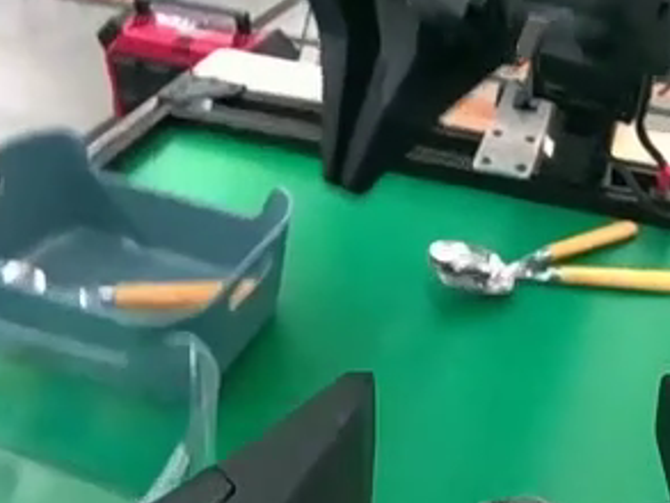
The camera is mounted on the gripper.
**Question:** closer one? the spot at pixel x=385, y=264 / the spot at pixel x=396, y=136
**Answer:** The spot at pixel x=396, y=136

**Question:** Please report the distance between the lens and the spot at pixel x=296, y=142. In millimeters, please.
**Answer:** Around 670 millimeters

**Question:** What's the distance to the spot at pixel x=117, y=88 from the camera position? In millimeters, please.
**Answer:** Around 2222 millimeters

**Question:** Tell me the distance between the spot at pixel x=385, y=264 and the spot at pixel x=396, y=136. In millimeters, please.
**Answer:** Around 282 millimeters

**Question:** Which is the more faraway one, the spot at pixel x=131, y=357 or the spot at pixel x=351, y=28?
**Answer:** The spot at pixel x=131, y=357

